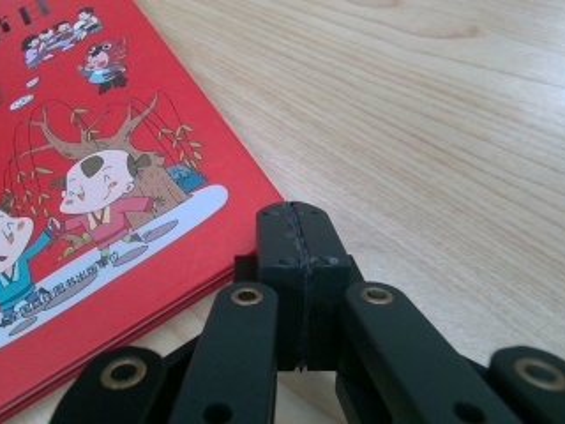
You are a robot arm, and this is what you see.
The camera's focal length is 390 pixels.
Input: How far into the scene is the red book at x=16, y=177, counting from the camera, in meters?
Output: 0.115 m
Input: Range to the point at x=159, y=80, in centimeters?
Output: 13.7 cm
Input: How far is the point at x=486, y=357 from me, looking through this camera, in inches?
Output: 4.0 in
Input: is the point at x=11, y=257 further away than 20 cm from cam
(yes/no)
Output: No
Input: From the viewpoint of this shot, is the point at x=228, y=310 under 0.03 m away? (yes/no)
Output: No
